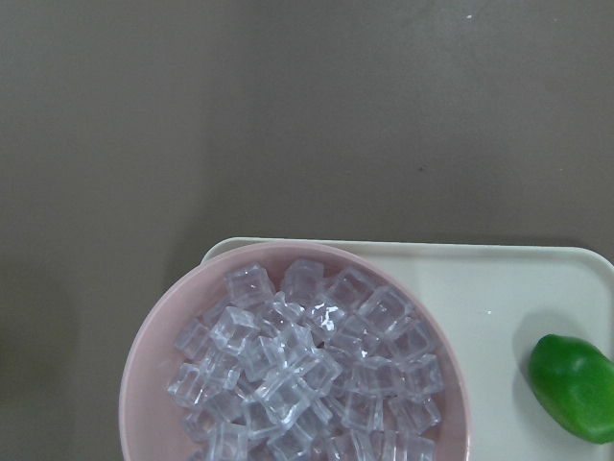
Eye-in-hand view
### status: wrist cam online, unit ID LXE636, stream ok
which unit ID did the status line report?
The status line reported unit ID LXE636.

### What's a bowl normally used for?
Holding food or small items

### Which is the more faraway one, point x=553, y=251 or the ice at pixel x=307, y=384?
Point x=553, y=251

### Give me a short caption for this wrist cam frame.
Bowl of clear cubes on a tabletop

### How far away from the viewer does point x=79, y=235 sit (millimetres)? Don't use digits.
Three hundred eighty-three millimetres

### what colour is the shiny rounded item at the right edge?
Green

